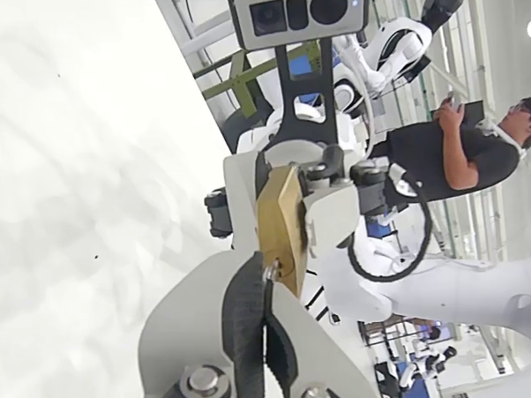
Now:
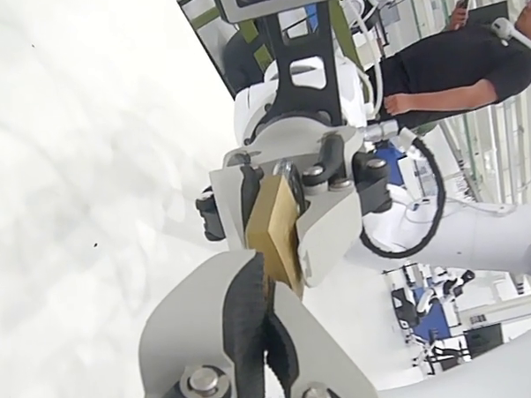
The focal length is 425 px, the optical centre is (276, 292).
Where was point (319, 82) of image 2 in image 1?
[320, 117]
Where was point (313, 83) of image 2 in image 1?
[314, 117]
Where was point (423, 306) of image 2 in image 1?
[406, 381]
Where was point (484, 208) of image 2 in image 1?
[466, 264]
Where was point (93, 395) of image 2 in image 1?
out of view
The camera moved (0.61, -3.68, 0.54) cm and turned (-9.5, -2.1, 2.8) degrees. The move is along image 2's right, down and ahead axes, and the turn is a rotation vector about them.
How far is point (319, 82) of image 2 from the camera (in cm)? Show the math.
Same point in image 1: (320, 117)
Lens distortion: small
Corrected for the turn = (320, 117) rotated by (9.5, 2.1, -2.8) degrees = (329, 24)
Disparity in y = 24 − 82 = -58 px
Pixels from centre = 24 − 292 = -268 px
Depth = (focal length × move down − pixels from centre × move ahead) ÷ disparity = (425 × (-3.68) − (-268) × 0.54) ÷ (-58) = (-1564 − (-144.72)) ÷ (-58) = -1419.28 ÷ (-58) = 24.5 cm
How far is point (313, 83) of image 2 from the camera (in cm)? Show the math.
Same point in image 1: (314, 117)
Lens distortion: small
Corrected for the turn = (314, 117) rotated by (9.5, 2.1, -2.8) degrees = (323, 25)
Disparity in y = 25 − 83 = -58 px
Pixels from centre = 25 − 292 = -267 px
Depth = (focal length × move down − pixels from centre × move ahead) ÷ disparity = (425 × (-3.68) − (-267) × 0.54) ÷ (-58) = (-1564 − (-144.18)) ÷ (-58) = -1419.82 ÷ (-58) = 24.5 cm
